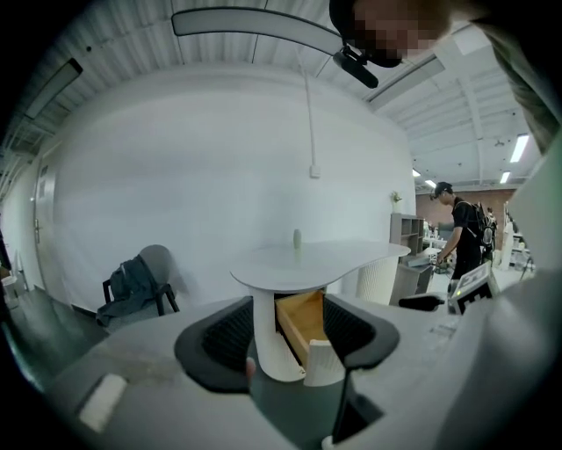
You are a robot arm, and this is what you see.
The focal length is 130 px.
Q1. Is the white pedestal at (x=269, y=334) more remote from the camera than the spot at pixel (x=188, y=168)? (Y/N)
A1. N

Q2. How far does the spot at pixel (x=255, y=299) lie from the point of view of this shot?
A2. about 19.4 inches

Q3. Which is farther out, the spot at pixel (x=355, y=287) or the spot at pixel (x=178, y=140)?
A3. the spot at pixel (x=355, y=287)

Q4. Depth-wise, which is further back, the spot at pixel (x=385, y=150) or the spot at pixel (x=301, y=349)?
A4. the spot at pixel (x=385, y=150)

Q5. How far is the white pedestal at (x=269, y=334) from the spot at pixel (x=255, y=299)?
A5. about 6.9 inches

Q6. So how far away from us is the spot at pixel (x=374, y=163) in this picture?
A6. about 47.8 inches

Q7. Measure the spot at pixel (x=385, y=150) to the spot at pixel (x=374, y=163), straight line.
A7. about 14.2 inches

